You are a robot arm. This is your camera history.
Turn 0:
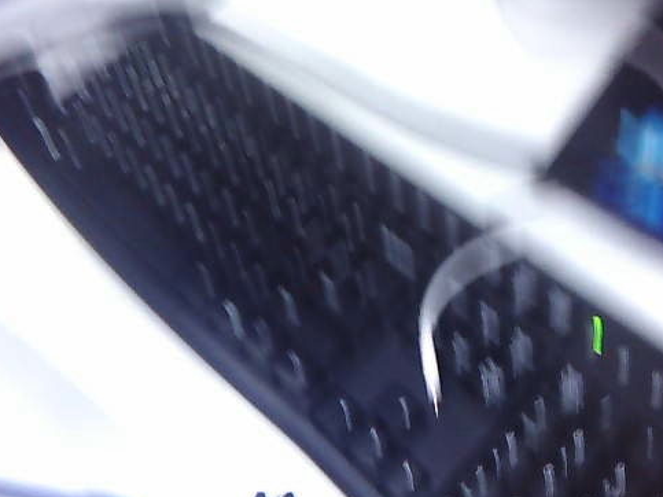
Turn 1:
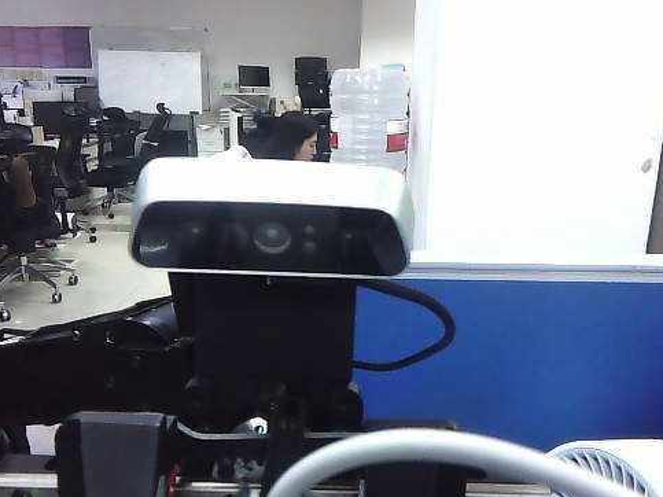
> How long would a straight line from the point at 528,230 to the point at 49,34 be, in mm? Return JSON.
{"result_mm": 4817}
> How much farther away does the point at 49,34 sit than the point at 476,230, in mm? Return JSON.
{"result_mm": 3419}
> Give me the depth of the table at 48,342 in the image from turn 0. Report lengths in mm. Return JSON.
{"result_mm": 367}
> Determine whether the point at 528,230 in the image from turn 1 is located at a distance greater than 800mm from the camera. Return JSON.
{"result": true}
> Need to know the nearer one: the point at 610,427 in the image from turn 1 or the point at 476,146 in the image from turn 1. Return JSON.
{"result": "point at 610,427 in the image from turn 1"}
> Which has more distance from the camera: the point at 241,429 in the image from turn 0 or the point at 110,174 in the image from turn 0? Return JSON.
{"result": "point at 110,174 in the image from turn 0"}
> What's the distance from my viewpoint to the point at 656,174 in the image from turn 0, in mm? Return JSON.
{"result_mm": 337}
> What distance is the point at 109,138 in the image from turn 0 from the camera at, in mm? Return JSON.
{"result_mm": 406}
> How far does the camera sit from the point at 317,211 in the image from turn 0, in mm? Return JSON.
{"result_mm": 348}
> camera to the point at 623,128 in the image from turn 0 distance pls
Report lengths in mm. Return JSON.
{"result_mm": 357}
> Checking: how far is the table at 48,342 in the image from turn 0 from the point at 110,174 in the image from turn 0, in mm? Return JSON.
{"result_mm": 107}
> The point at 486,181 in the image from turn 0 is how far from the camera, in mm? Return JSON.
{"result_mm": 362}
